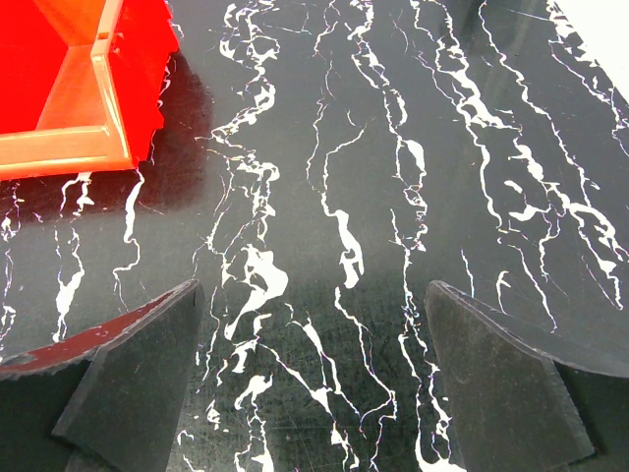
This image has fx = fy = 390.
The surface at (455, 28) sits 12 in from the camera.
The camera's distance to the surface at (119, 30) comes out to 9 in.
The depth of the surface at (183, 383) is 5 in.
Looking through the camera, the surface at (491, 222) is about 9 in away.
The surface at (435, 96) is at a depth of 11 in.
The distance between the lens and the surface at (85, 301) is 9 in.
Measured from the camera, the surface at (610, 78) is 11 in away.
